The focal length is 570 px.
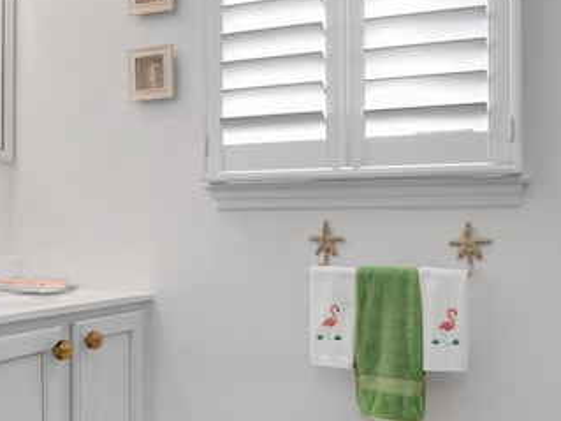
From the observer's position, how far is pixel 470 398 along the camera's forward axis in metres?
1.40

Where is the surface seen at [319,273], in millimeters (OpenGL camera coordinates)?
(107, -170, -1515)

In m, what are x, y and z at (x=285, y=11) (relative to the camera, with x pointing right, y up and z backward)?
(0.02, 0.53, -1.58)

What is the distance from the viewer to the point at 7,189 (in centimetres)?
202

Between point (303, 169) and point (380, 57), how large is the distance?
1.15ft

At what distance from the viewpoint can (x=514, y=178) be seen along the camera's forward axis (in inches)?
53.2

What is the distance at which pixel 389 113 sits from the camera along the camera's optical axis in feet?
4.78

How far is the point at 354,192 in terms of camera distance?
1.53 m

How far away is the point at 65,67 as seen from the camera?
1981mm

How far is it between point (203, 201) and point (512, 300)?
3.04 ft

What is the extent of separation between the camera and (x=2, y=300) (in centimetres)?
159

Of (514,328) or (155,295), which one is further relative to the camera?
(155,295)

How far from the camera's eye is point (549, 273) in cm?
134

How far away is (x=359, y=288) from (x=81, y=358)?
739 mm

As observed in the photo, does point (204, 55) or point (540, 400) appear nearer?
point (540, 400)

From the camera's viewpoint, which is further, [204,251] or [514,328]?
[204,251]

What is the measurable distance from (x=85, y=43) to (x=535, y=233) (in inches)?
59.0

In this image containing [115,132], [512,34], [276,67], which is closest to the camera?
[512,34]

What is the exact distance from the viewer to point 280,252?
64.5 inches

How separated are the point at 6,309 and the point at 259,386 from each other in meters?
0.68

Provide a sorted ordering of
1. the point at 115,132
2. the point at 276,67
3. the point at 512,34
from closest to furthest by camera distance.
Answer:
the point at 512,34 → the point at 276,67 → the point at 115,132

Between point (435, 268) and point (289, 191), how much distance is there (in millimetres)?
463

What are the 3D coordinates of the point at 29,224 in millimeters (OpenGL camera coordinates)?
(-822, -53, -2008)
